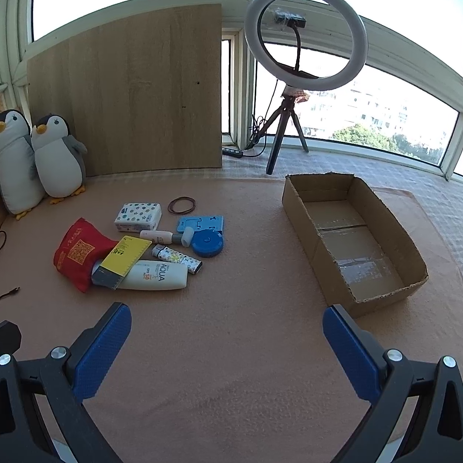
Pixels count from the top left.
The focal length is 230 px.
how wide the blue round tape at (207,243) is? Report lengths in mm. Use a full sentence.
Measured across, the blue round tape at (207,243) comes to 50 mm.
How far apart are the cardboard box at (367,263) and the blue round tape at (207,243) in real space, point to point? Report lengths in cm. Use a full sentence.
The vector from the cardboard box at (367,263) to the blue round tape at (207,243) has a length of 26.6 cm.
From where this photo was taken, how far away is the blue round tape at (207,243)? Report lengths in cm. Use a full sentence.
The blue round tape at (207,243) lies at roughly 34.8 cm from the camera.
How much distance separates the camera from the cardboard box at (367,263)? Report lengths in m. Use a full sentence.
Relative to the camera, the cardboard box at (367,263) sits at a depth of 0.324 m.
